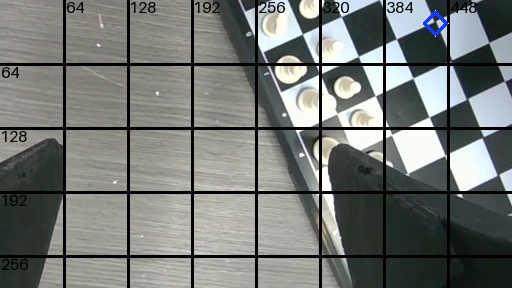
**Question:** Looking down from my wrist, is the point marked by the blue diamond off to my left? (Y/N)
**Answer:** N

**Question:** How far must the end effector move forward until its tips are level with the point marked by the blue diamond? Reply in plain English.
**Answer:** The point marked by the blue diamond: 169 millimetres.

